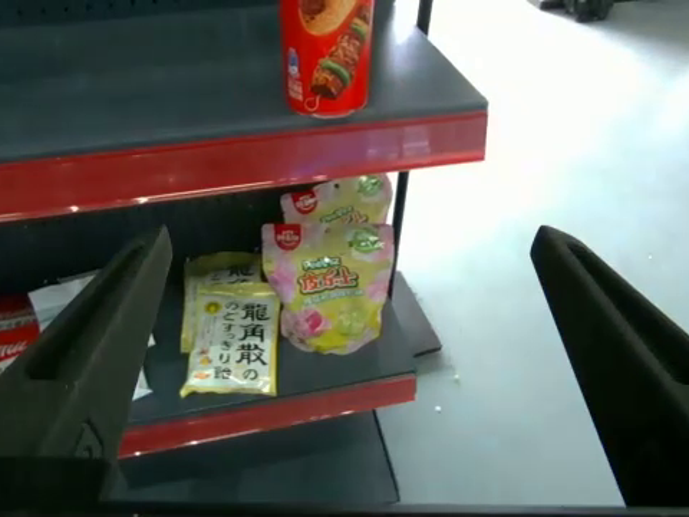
Compare the depth of point (x=636, y=48) and point (x=141, y=104); which is closer to the camera?
a: point (x=636, y=48) b: point (x=141, y=104)
b
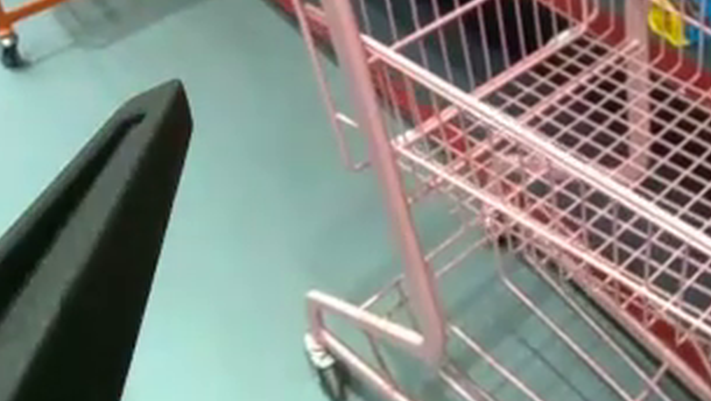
Compare the depth of point (x=299, y=367) and point (x=5, y=31); which is closer to the camera?
a: point (x=299, y=367) b: point (x=5, y=31)
a
